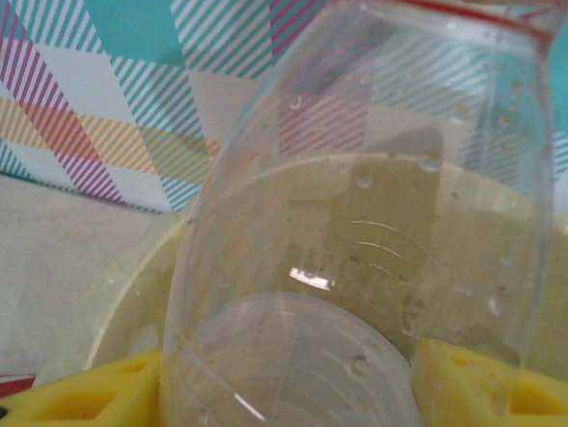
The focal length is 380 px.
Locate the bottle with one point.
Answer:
[370,279]

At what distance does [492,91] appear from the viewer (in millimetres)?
290

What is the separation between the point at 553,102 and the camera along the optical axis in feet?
0.919

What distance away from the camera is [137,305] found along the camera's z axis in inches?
7.10

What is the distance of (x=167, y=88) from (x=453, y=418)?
0.390 m

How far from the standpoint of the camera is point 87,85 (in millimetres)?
422

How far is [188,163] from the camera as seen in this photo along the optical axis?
47.5cm

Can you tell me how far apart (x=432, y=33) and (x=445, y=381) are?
26.9 cm

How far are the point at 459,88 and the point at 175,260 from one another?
0.819ft

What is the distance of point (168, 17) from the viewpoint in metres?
0.325

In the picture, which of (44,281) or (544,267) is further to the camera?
(44,281)

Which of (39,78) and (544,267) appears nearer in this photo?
(544,267)

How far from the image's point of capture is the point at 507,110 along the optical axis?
29.9 cm

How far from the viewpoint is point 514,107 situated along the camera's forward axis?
0.968 ft

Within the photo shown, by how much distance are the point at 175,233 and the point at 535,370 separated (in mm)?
238

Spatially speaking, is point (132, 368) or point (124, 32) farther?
point (124, 32)

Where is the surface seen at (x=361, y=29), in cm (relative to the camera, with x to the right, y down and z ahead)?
(5.8, -13.7, 28.4)

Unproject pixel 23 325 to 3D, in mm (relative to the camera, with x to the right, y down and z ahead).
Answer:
(-331, 142, 479)
